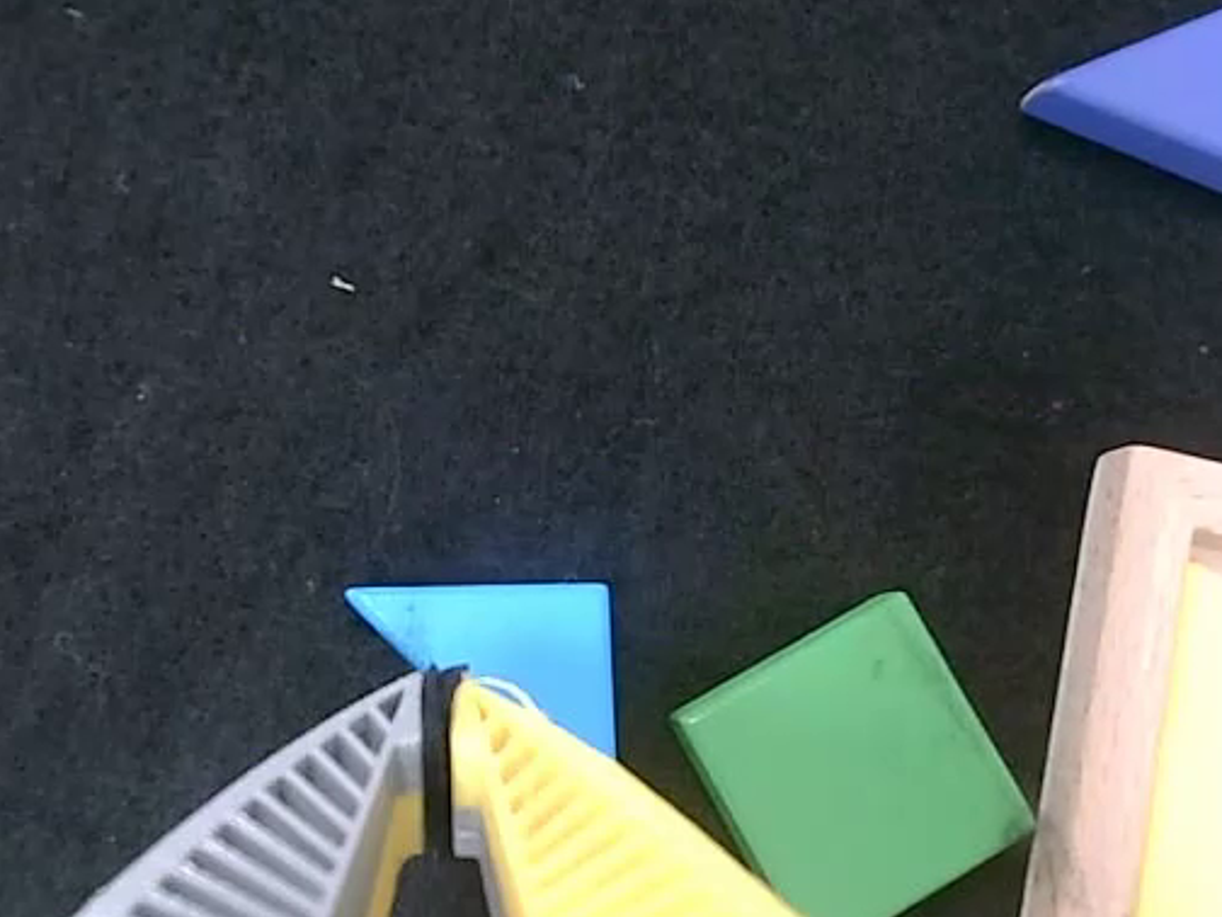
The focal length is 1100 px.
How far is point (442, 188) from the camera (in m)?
0.156
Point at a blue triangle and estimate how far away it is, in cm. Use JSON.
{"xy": [532, 636], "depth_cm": 14.1}
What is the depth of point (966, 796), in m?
0.141
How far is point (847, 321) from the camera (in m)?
0.156
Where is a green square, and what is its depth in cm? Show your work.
Location: (861, 784)
Edges: (784, 651), (923, 895)
Size in the image = √((923 - 784)² + (895 - 651)²) = 281 px
Physical size ≈ 3.5 cm
Distance = focal length · physical size / size in the image = 1100 · 3.5 / 281 = 13.7 cm
